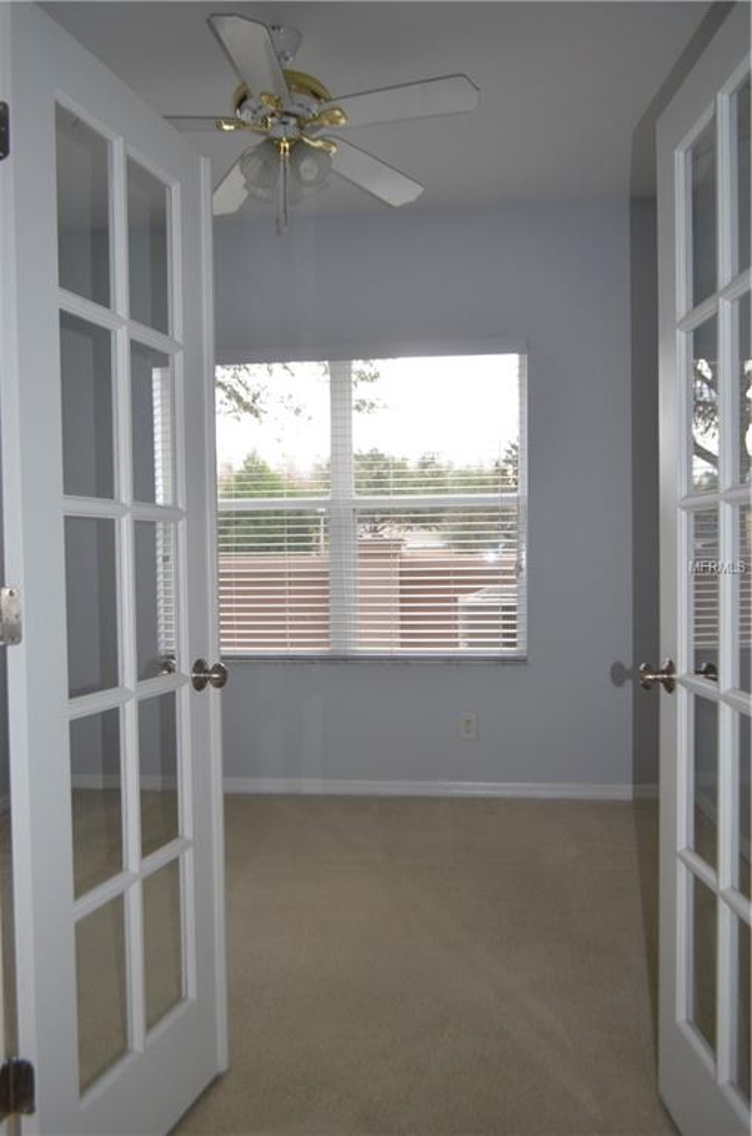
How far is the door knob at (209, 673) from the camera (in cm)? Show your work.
Edges: (190, 675), (228, 675)
True size ≈ 8.1 cm
Size in pixels = 228 − 190 = 38 px
Focal length ≈ 850 px
Distance from the camera = focal length × true size ÷ size in pixels = 850 × 8.1 ÷ 38 = 181.2 cm
